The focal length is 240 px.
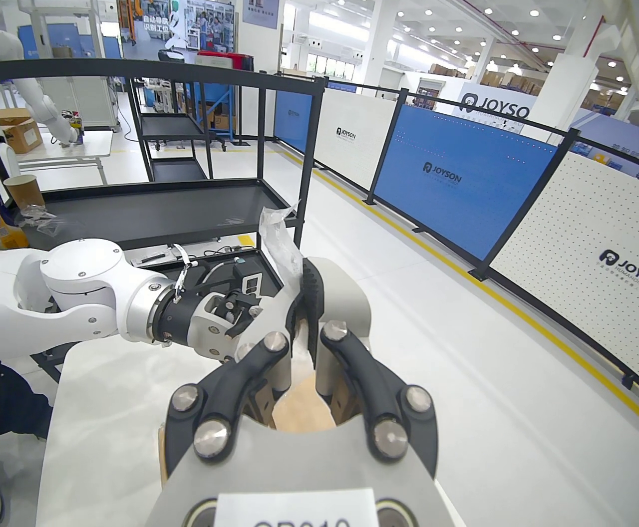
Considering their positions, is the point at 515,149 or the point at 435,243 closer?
the point at 515,149

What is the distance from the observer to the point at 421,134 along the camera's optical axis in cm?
208.9

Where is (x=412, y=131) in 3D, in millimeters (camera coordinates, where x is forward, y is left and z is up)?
(2150, -946, 1178)

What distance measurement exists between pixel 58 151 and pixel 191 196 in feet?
4.57

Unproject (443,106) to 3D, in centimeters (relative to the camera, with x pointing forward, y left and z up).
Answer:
(195.0, -113.5, 131.1)

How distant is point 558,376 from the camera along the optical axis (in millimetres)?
1289

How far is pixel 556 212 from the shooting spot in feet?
4.83

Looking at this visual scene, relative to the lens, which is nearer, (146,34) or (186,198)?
(186,198)

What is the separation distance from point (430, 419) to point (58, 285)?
0.32 meters

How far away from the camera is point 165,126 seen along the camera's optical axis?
1.38 m

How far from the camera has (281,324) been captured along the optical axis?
93 mm

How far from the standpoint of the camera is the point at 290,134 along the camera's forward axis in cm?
365.6

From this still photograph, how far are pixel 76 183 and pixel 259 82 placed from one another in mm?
2409

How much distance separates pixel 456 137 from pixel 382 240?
1.02 meters

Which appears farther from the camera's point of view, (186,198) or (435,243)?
(435,243)

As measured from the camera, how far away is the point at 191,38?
304.9cm

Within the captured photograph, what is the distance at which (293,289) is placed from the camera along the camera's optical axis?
0.11 meters
